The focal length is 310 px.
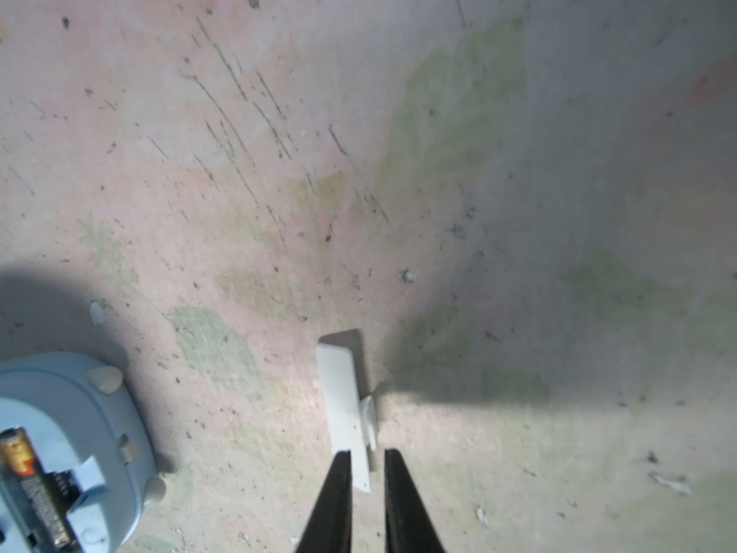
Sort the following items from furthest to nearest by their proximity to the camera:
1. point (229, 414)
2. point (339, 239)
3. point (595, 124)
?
point (229, 414)
point (339, 239)
point (595, 124)

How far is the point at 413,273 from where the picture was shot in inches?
4.01

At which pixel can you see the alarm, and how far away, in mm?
(72, 397), 122 mm

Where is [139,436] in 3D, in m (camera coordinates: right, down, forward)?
(-0.111, 0.072, 0.145)

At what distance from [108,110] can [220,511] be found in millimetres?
177

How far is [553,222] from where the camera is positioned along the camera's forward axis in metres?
0.089

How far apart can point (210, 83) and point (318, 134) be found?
1.62 inches

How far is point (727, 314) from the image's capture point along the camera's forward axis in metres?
0.084

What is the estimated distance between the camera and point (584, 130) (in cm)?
8.2

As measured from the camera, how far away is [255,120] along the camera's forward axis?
10.3 centimetres

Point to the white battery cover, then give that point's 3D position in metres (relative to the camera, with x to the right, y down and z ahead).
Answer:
(342, 392), at (-0.010, 0.041, 0.117)

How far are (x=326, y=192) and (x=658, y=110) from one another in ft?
0.288

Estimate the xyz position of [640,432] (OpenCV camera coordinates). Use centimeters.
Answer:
(8.4, 4.5, 9.6)

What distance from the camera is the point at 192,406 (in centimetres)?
14.2

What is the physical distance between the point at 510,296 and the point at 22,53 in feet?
0.644

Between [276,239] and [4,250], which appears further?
[4,250]

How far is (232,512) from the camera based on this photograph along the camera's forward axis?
15.4cm

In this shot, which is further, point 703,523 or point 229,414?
point 229,414

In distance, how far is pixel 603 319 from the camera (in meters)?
0.092
